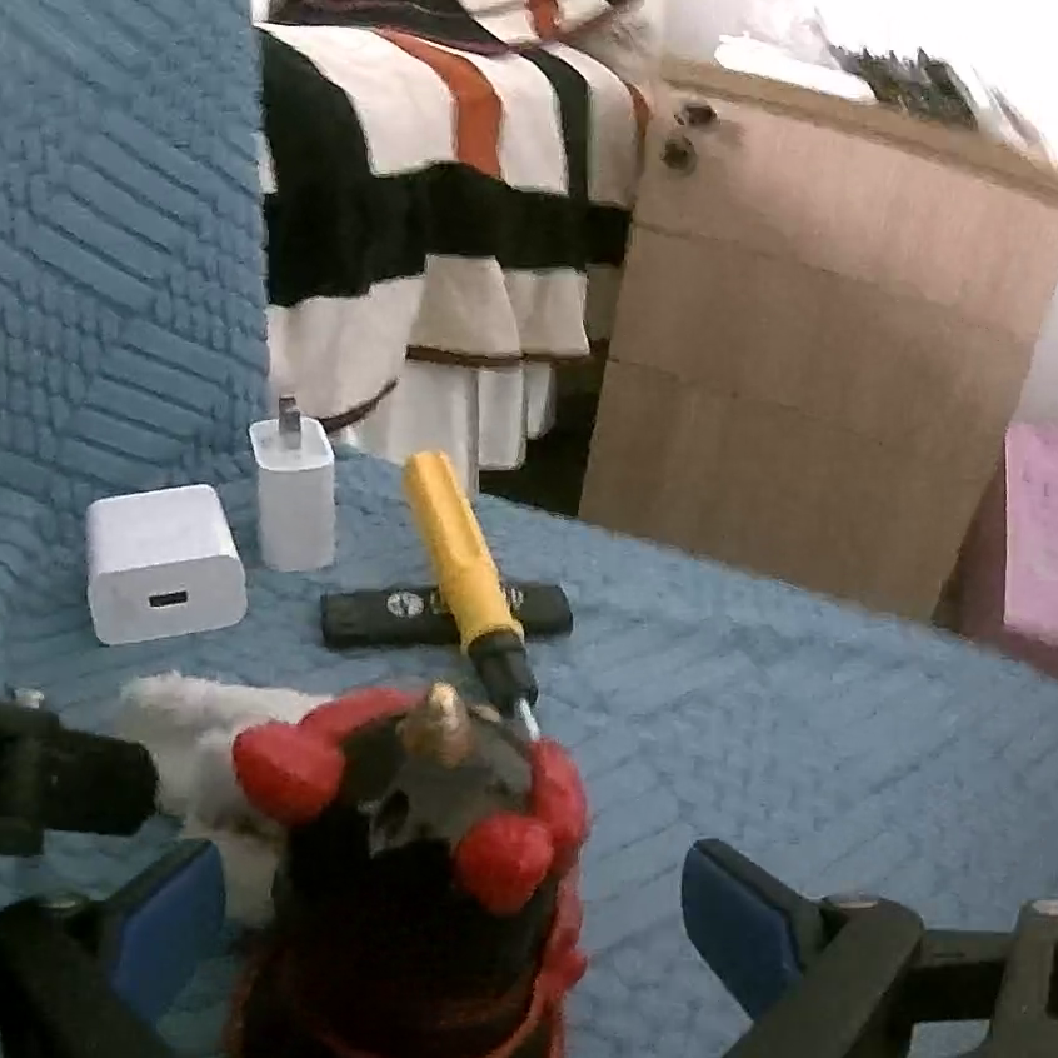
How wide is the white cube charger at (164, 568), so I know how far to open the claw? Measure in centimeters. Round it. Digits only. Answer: 5
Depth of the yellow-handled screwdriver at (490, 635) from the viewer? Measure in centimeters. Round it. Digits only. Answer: 28
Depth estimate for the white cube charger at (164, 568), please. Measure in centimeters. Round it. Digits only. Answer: 28
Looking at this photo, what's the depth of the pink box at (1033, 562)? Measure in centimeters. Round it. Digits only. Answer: 94
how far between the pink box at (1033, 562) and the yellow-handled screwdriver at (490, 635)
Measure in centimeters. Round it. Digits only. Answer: 95
